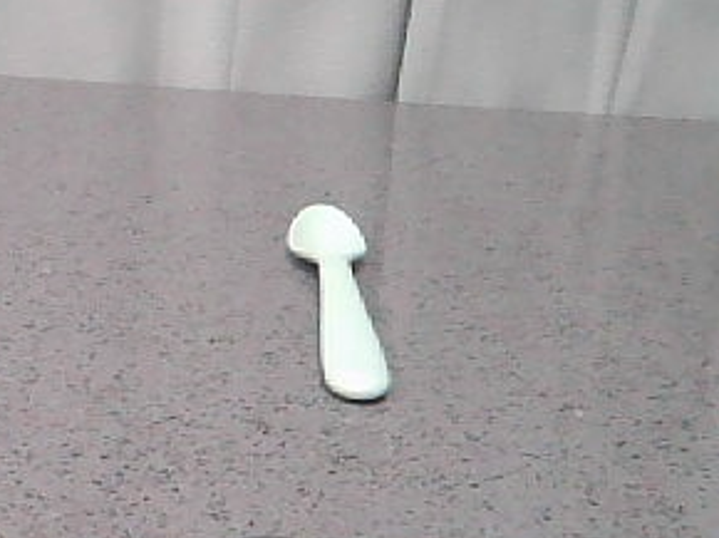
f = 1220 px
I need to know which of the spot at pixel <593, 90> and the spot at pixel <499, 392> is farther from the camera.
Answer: the spot at pixel <593, 90>
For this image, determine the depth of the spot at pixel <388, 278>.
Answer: 50.7 cm
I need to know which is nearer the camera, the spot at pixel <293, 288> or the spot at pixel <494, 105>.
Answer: the spot at pixel <293, 288>
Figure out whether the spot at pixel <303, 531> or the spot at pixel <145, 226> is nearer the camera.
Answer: the spot at pixel <303, 531>
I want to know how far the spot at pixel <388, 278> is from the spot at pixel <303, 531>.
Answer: 19.3 cm
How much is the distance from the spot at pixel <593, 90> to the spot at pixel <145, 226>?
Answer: 36.4 cm
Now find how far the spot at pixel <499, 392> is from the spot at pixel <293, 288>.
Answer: 10.4 cm
